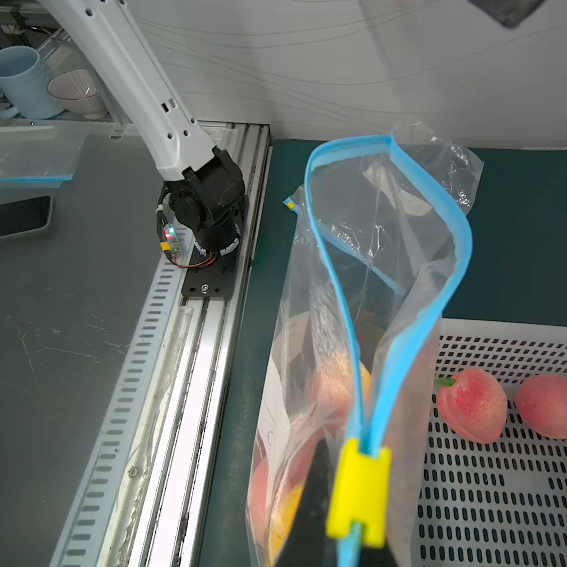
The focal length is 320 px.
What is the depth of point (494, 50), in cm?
56.7
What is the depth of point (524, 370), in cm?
38.5
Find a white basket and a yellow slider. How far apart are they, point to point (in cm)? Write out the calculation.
White basket: pixel (554, 334), depth ≈ 34.8 cm
Yellow slider: pixel (359, 490), depth ≈ 7.2 cm
Offset across the image ≈ 23.8 cm
Depth offset = 34.8 − 7.2 = 27.6 cm
Total distance = √(offset across the image² + depth offset²) = √(23.8² + 27.6²) = 36.4 cm
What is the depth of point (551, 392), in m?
0.356
